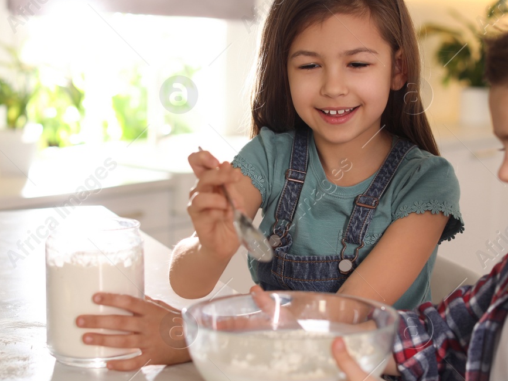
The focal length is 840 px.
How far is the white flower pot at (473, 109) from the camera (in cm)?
425.8
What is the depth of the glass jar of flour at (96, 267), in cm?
95.8
